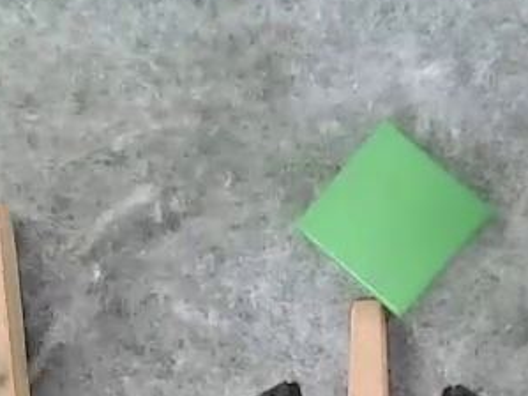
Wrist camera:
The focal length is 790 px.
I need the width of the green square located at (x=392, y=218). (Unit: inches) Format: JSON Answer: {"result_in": 1.4}
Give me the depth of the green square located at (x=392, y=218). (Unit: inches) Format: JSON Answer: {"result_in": 7.8}
